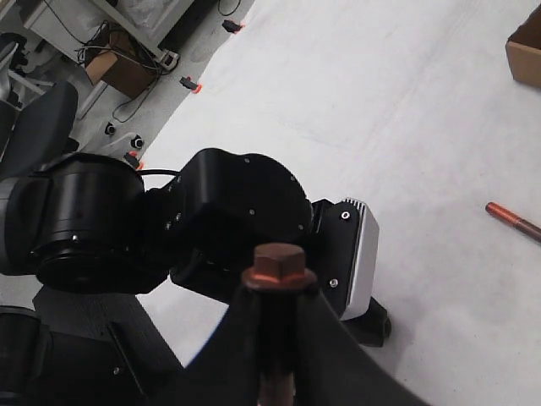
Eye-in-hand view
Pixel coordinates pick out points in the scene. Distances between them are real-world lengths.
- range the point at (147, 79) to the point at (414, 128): 2.064 m.
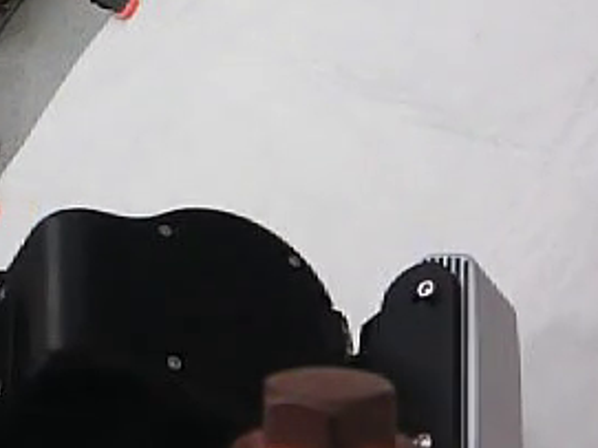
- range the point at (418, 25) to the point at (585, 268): 0.176 m.
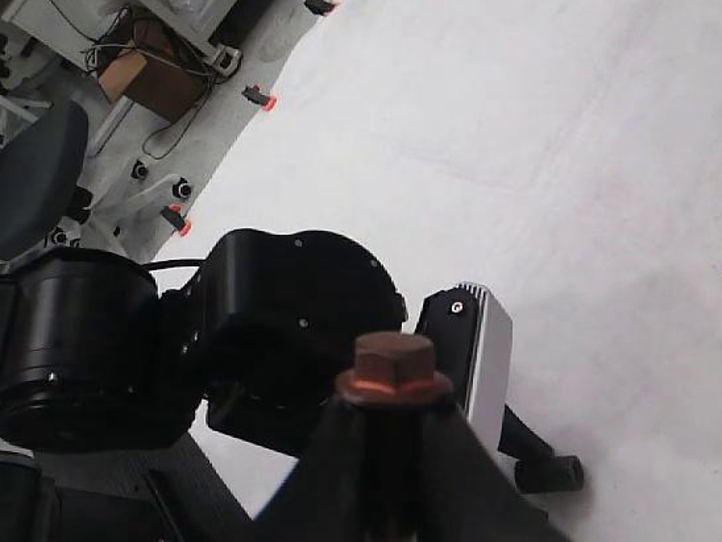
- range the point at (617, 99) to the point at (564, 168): 0.059 m.
